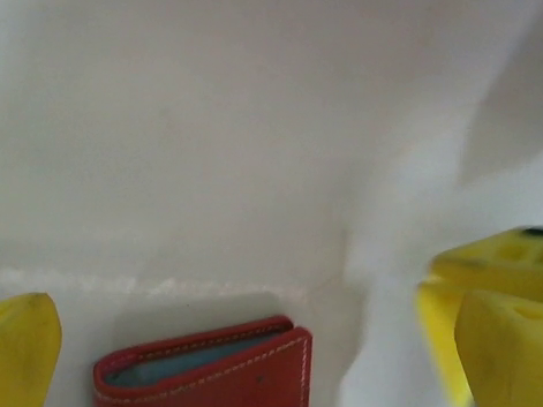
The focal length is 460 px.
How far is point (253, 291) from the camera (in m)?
0.163
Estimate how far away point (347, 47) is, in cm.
15.9
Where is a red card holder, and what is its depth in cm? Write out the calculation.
Pixel: (257, 384)
Edge pixels: (93, 370), (309, 370)
Span in pixels = 309 - 93 = 216 px
Physical span ≈ 7.4 cm
Depth = focal length * physical span / span in pixels = 460 * 7.4 / 216 = 15.8 cm
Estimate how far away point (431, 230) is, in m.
0.195
